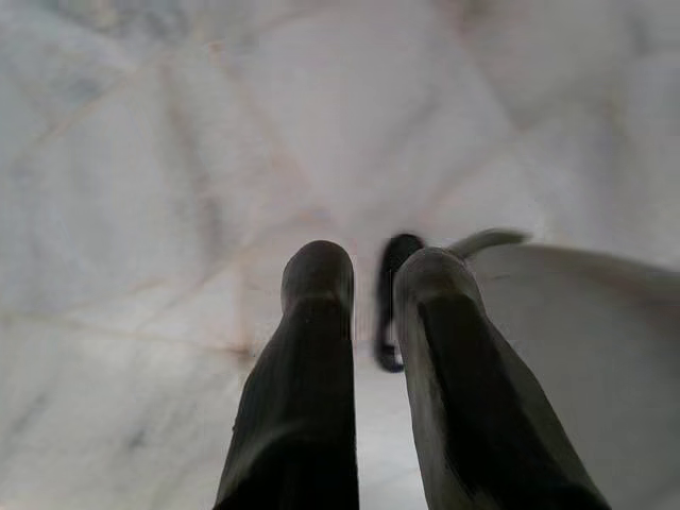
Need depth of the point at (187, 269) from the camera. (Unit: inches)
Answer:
25.2
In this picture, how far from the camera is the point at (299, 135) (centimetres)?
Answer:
62.5
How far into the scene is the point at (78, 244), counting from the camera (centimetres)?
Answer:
64.6
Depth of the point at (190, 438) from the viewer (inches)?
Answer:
25.7
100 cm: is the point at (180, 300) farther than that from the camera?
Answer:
no
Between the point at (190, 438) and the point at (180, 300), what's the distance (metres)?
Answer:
0.210
